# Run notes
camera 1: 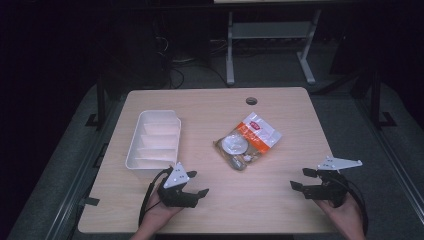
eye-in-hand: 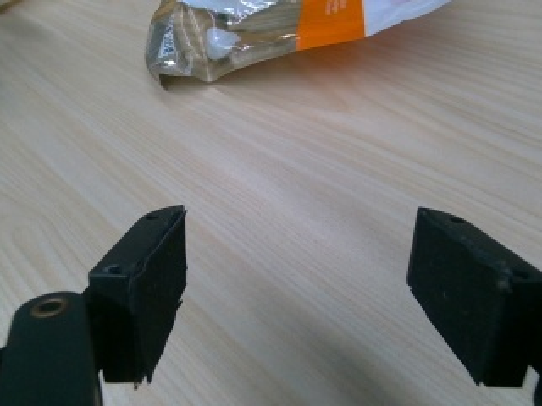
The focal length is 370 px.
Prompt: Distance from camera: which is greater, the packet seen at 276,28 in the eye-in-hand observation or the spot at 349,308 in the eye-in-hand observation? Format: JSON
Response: {"result": "packet seen at 276,28 in the eye-in-hand observation"}

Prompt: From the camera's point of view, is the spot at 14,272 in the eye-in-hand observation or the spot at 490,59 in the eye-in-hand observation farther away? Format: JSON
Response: {"result": "spot at 490,59 in the eye-in-hand observation"}

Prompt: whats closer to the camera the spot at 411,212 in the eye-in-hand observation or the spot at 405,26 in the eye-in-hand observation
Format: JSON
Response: {"result": "spot at 411,212 in the eye-in-hand observation"}

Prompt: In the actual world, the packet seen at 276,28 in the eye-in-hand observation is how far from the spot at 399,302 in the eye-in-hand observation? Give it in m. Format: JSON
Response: {"result_m": 0.160}

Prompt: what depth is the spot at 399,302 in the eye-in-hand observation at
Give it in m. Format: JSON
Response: {"result_m": 0.145}

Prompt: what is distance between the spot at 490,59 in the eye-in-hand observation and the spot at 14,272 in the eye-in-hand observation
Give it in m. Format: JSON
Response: {"result_m": 0.275}

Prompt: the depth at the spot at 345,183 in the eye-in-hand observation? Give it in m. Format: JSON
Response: {"result_m": 0.177}

